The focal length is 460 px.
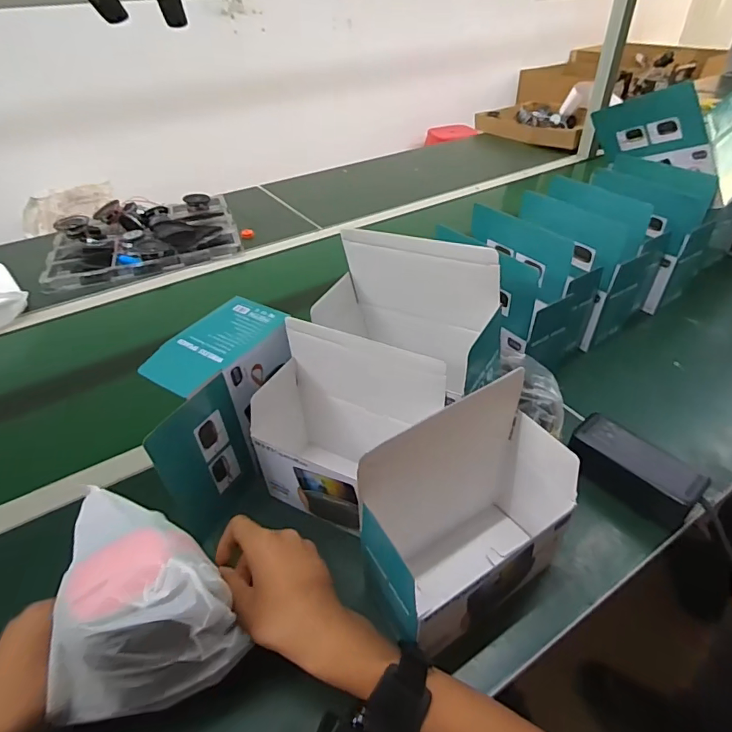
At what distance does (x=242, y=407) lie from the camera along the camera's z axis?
486mm

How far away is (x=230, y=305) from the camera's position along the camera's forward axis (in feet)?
1.72

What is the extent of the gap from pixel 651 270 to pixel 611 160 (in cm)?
22.4

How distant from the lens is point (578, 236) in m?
0.66

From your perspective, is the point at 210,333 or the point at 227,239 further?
the point at 227,239

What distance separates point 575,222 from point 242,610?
63.9 cm

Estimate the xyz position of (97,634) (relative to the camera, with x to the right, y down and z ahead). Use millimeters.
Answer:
(-164, 164, 283)

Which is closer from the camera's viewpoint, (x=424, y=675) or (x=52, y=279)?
(x=424, y=675)

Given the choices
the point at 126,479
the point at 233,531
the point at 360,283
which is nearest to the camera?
the point at 233,531

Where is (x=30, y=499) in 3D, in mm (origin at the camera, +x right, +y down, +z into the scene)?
(-405, 162, 561)

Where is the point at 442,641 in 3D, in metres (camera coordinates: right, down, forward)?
(0.064, 0.231, 0.391)

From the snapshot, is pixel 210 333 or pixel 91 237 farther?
pixel 91 237

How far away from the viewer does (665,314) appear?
775 mm

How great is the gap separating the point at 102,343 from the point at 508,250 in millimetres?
862

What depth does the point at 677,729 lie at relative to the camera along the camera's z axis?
2.993 ft

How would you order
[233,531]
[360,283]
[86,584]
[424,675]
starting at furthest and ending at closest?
1. [360,283]
2. [233,531]
3. [424,675]
4. [86,584]

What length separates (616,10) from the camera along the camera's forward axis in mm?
1247

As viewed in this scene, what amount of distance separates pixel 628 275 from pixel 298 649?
0.64 metres

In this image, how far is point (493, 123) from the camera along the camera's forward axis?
170.6 cm

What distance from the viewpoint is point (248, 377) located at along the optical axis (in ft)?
1.57

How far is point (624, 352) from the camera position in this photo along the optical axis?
2.310 ft

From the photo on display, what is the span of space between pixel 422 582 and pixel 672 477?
277mm

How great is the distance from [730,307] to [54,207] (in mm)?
2383
